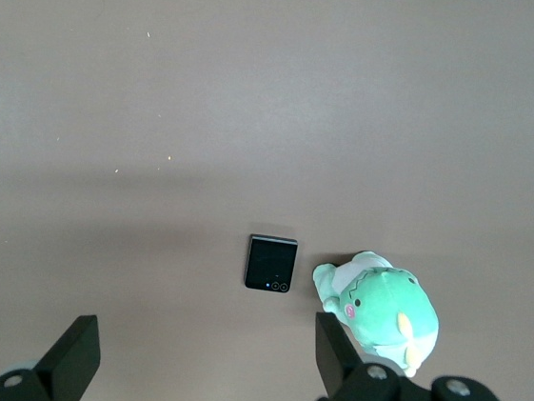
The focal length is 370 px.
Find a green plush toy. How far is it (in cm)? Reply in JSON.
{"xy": [382, 313], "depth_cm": 40.1}
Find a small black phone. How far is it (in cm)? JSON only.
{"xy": [269, 263], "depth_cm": 55.8}
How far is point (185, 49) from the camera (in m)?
0.527
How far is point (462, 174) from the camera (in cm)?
55.2
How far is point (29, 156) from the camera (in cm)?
54.7
